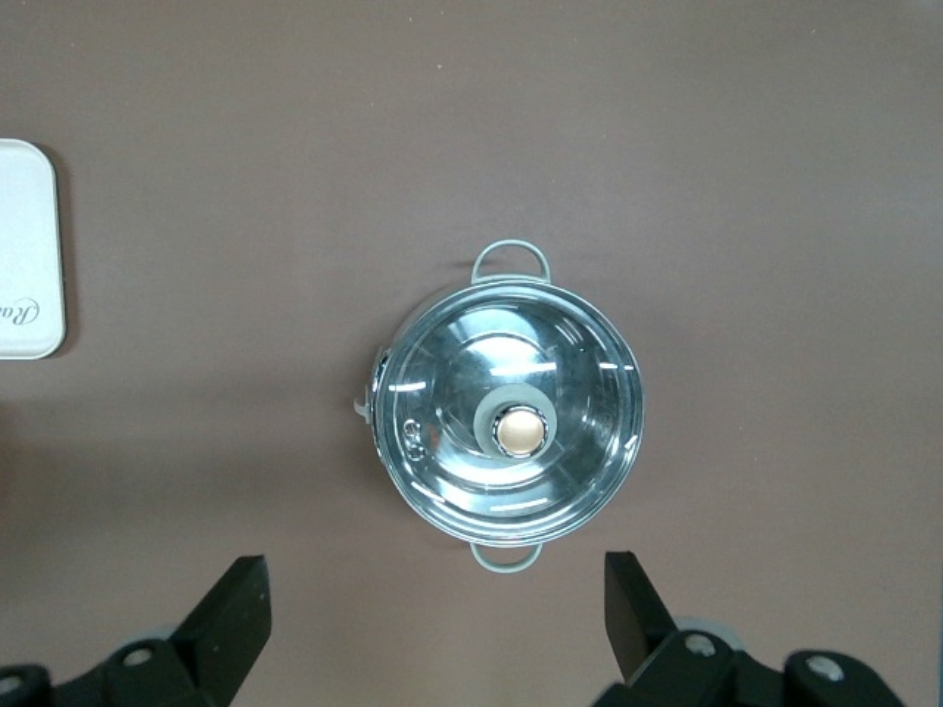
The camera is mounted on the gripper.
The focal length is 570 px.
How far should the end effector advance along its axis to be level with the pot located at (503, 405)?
11.8 inches
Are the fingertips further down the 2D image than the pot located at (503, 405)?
Yes
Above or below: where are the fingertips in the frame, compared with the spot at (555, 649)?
Above
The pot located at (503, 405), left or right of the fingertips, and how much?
Right 1.4 inches
